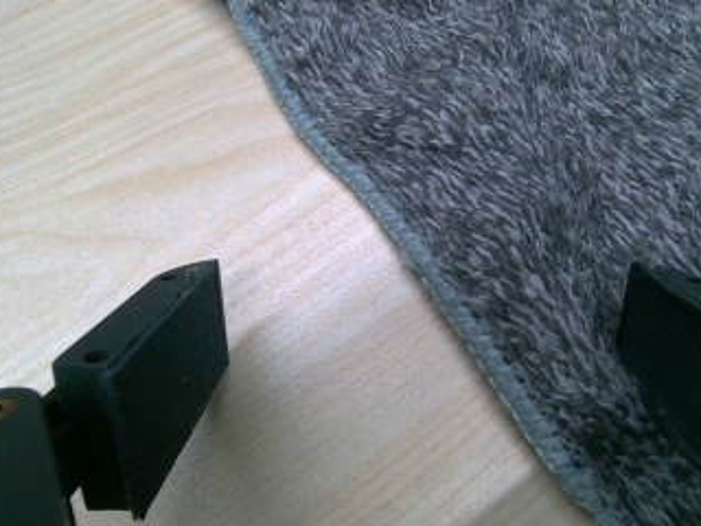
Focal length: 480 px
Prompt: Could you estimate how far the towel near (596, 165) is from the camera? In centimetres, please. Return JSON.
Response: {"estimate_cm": 10.5}

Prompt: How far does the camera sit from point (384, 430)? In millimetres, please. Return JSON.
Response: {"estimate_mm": 96}

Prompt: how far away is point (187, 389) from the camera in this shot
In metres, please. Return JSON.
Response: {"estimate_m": 0.077}

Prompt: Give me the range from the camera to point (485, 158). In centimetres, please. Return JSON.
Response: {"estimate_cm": 10.7}

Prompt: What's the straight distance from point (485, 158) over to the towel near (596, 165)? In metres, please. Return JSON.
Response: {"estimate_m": 0.026}

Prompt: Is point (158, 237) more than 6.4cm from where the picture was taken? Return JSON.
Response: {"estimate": true}

